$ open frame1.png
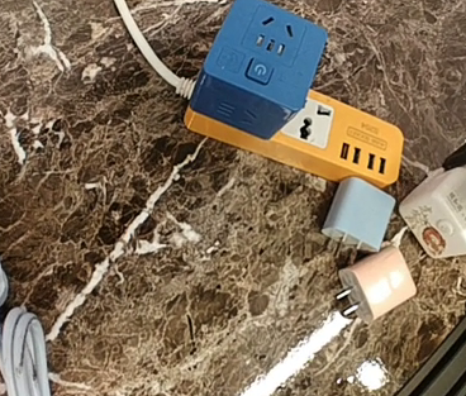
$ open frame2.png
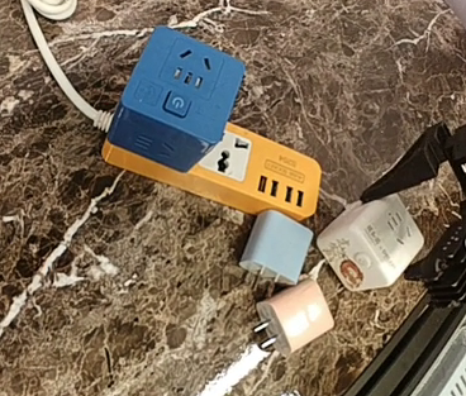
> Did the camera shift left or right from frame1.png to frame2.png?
right
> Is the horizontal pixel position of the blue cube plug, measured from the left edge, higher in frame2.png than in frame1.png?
no
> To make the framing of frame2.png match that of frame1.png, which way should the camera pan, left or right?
left
